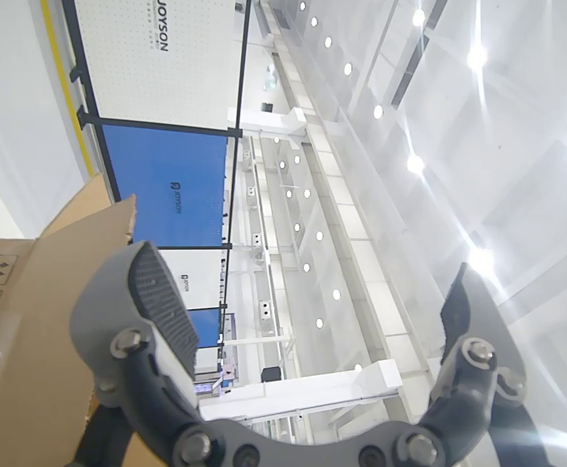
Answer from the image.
Is point (535, 22) less than 2 meters from the camera? (Y/N) N
Can you measure point (511, 289) to point (265, 398) in m? 4.24
Where along the depth axis is point (265, 398), counting from the camera in m? 4.85
Of point (490, 35) and point (419, 185), which one is farther from the camera? point (419, 185)
From the camera's point of view, is point (450, 45) or point (319, 211) farther away? point (319, 211)
Depth reading at point (511, 289) in m? 4.09
